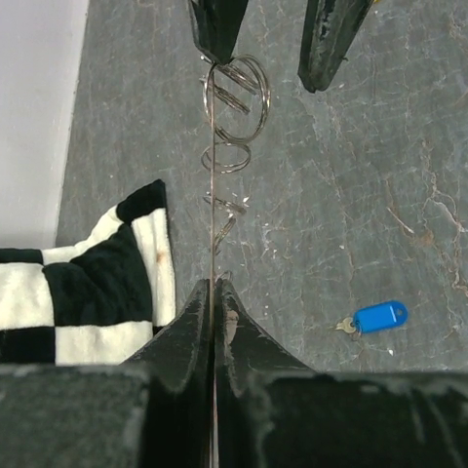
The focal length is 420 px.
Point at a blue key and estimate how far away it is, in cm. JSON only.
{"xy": [383, 316], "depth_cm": 37.7}
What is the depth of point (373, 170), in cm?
40.6
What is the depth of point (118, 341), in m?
0.469
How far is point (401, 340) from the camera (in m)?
0.371
